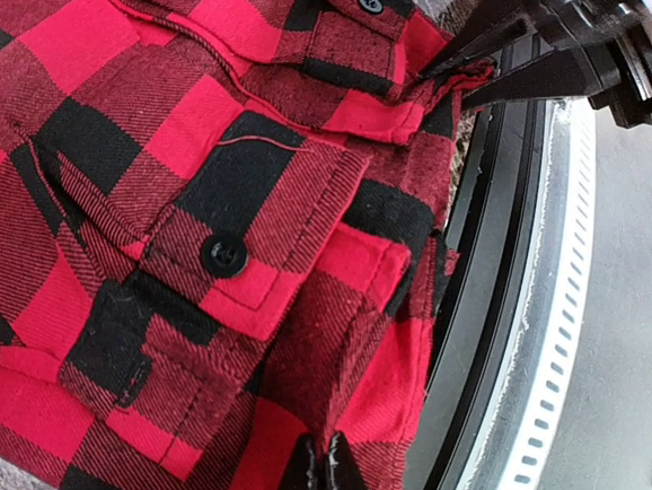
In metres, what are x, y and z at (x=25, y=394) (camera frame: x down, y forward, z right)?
(0.037, 0.071, -0.074)

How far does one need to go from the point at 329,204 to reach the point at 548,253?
163 mm

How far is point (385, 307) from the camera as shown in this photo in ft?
0.310

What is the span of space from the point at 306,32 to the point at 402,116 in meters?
0.053

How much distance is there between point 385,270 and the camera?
0.096 metres

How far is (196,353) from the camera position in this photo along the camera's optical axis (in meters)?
0.085

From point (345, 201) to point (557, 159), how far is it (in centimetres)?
19.9

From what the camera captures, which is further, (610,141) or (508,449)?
(610,141)

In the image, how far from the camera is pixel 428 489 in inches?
5.57

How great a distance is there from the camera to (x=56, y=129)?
3.49 inches

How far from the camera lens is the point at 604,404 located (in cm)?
20.8

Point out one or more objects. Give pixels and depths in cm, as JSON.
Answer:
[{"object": "cloth", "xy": [187, 253], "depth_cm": 8.9}]

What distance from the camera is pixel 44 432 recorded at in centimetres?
7.0

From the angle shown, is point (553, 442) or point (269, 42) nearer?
point (269, 42)

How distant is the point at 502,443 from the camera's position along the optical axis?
0.161m

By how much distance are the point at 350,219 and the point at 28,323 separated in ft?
0.286

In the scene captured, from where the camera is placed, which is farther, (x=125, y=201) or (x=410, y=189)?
(x=410, y=189)

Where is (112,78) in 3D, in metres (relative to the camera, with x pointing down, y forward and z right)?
(-0.051, 0.098, -0.065)
